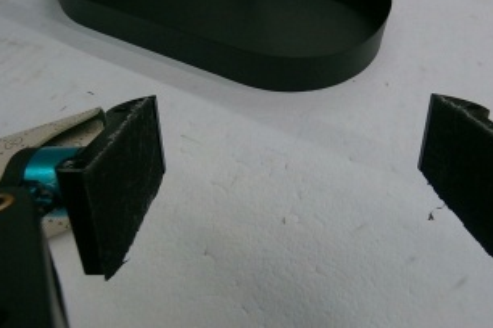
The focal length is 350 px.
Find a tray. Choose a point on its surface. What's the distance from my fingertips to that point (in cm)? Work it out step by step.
Where the fingertips would meet: at (291, 155), depth ≈ 11.2 cm
Tray: at (245, 63), depth ≈ 22.7 cm
Forward = object depth − fingertip depth = 22.7 − 11.2 = 11.5 cm
Right of the fingertips ≈ -2.0 cm
Down from the fingertips ≈ -5.3 cm
Total distance = √(forward² + right² + down²) = √(11.5² + (-2.0)² + (-5.3)²) = 12.8 cm
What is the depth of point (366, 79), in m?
0.247
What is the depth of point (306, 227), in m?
0.176
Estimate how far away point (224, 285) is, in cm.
15.7
